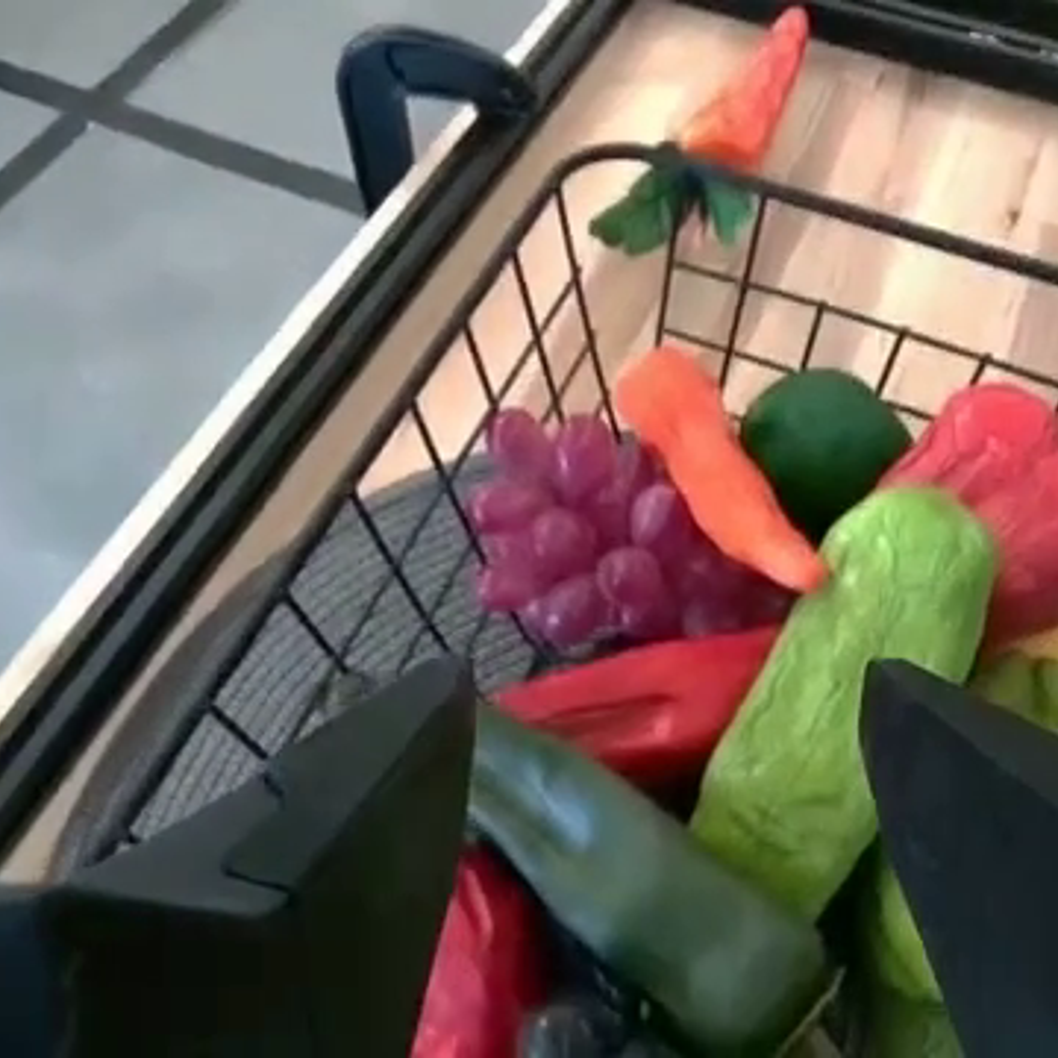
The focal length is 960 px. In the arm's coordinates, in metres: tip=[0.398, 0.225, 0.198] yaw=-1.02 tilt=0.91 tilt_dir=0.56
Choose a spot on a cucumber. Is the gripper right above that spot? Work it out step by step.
Cucumber: pixel (833, 706)
Spot straight below the gripper: (660, 887)
Gap right in the picture ≈ 0.039 m
Gap up in the picture ≈ 0.038 m
Picture right, in the arm's axes = (cos(yaw), sin(yaw)) = (cos(-1.02), sin(-1.02)) = (0.523, -0.852)
Picture up, in the arm's axes = (-sin(yaw), cos(yaw)) = (0.852, 0.523)
Move = gap right × picture right + gap up × picture up = 0.039 × (0.523, -0.852) + 0.038 × (0.852, 0.523) = (0.053, -0.013) m
Target = tip + move = (0.398, 0.225) + (0.053, -0.013) = (0.451, 0.212) m
Length of the move = √(0.053² + (-0.013)²) = 0.055 m
Lined up (within 0.02 m)? 0.055 ≥ 0.02, so no
